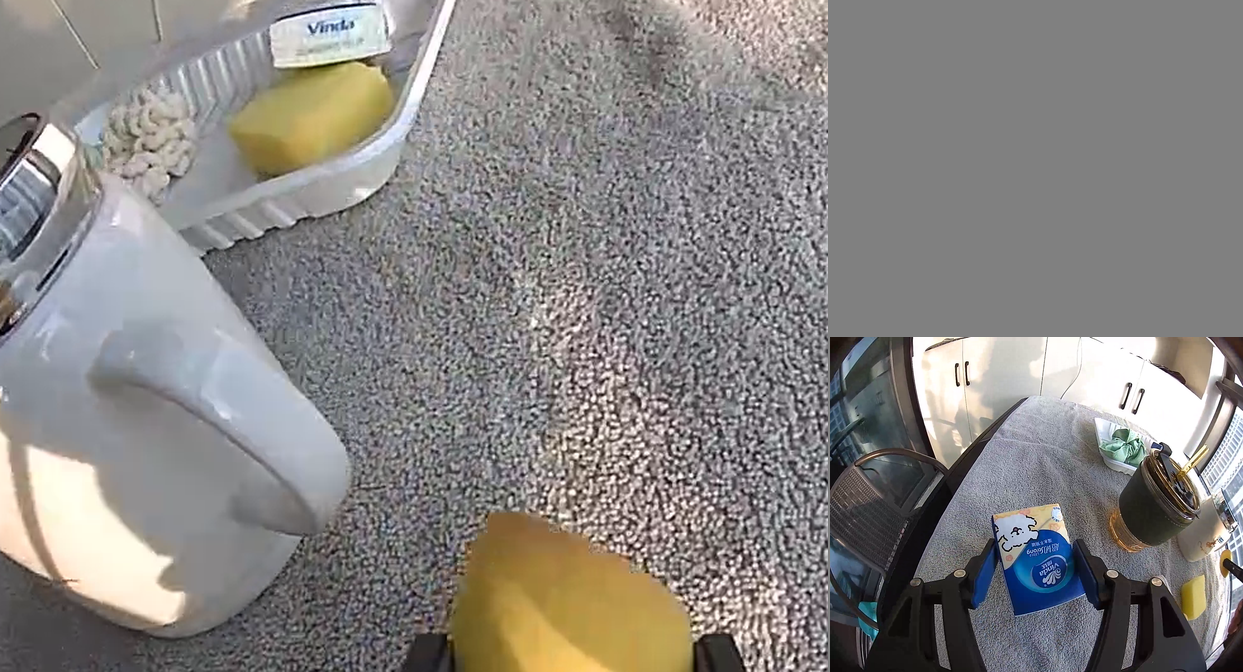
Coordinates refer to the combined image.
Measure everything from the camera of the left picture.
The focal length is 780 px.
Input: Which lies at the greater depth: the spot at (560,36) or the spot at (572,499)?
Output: spot at (560,36)
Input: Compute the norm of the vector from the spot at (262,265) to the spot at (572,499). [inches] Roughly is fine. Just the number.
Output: 7
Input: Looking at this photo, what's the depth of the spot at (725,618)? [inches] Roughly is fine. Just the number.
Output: 6
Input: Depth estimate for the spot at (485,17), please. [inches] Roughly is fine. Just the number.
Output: 15
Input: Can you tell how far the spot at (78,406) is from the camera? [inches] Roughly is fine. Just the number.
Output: 6
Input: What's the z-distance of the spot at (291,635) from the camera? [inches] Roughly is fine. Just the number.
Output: 7
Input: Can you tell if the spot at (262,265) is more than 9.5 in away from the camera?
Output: yes
